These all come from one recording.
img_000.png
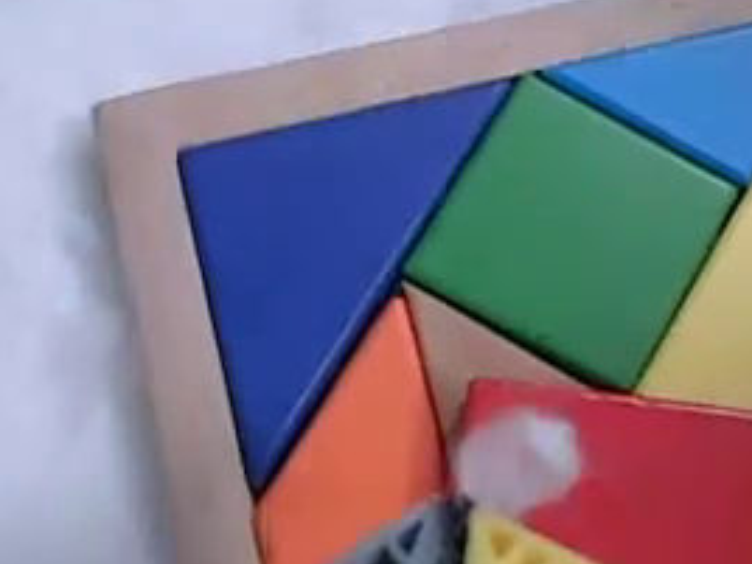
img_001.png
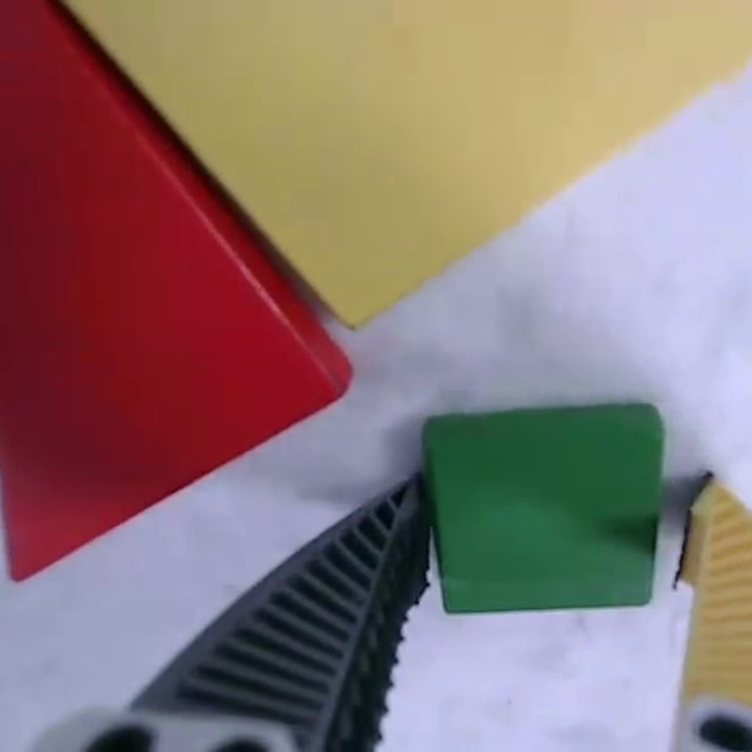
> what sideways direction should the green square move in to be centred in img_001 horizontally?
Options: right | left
left
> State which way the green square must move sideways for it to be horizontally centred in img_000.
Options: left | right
left
